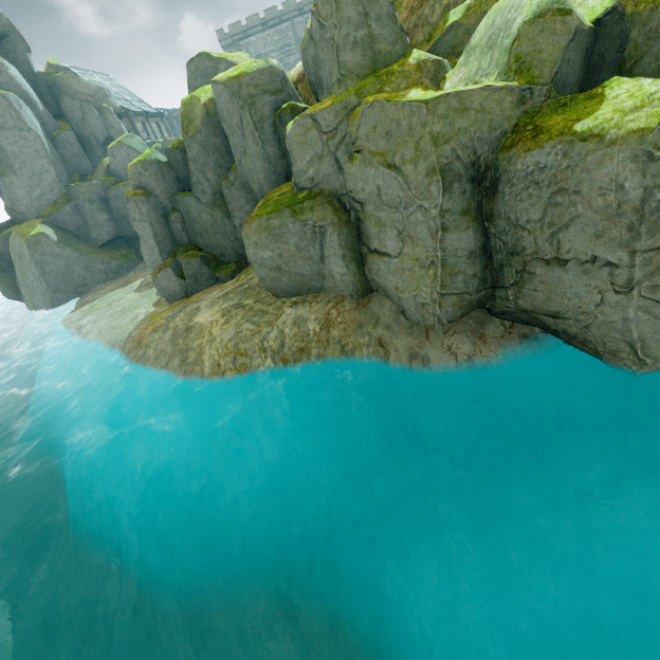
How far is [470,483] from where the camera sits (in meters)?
6.66

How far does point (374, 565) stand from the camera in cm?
717

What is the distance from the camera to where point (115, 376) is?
13109 mm

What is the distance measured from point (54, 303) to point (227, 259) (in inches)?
774

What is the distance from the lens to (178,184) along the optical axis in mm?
14779

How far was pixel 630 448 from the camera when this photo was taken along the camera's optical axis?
5.79 m

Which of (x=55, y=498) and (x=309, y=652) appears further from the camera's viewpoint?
(x=55, y=498)

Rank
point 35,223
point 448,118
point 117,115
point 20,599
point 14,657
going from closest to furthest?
point 448,118, point 14,657, point 20,599, point 35,223, point 117,115

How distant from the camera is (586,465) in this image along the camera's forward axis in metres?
5.89

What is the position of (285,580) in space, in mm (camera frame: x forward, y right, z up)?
(8500, -1118, -6235)

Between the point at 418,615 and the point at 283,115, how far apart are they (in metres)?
12.6

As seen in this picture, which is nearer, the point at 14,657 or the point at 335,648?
the point at 335,648

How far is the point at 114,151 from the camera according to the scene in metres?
26.0

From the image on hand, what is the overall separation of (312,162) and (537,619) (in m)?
10.1

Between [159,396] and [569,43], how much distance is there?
42.6 feet

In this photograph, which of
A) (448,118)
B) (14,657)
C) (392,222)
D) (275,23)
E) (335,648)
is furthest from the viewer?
(275,23)

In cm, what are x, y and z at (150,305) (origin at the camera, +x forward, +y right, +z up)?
(1721, -906, 127)

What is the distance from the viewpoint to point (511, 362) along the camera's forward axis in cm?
713

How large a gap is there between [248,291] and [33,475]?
15560 mm

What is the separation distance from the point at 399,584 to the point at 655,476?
15.8 ft

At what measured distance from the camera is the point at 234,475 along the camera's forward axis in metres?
9.27

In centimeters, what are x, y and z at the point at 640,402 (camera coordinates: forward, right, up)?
(625, 578, -134)

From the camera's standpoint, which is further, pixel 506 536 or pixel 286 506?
pixel 286 506
